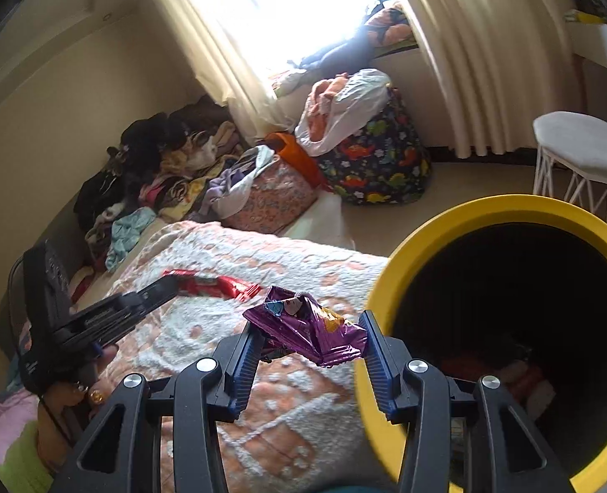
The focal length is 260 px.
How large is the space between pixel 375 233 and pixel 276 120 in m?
1.06

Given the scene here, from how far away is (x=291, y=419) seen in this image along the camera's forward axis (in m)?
0.18

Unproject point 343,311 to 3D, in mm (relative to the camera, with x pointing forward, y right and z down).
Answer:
(238, 38, 62)

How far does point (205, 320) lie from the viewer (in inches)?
12.53

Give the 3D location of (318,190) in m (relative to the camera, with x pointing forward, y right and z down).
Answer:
(1.603, 0.093, -0.355)

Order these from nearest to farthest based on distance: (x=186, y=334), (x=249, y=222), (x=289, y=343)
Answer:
(x=289, y=343) → (x=186, y=334) → (x=249, y=222)

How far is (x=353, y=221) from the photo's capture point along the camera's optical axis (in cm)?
120.7

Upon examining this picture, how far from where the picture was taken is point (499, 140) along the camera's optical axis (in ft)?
2.60

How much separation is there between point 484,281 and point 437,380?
206 mm

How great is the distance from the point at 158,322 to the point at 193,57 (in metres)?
1.97

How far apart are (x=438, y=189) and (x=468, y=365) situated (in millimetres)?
1010

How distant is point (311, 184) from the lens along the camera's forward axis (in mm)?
1610

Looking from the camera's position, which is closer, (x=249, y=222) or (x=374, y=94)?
(x=374, y=94)

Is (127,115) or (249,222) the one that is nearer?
(249,222)

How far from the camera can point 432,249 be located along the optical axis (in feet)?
0.66

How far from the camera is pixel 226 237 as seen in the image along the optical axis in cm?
48.3

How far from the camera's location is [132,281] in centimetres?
62.6

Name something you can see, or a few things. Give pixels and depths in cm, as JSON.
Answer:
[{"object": "crumpled purple wrapper", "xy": [310, 326], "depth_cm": 10.3}]
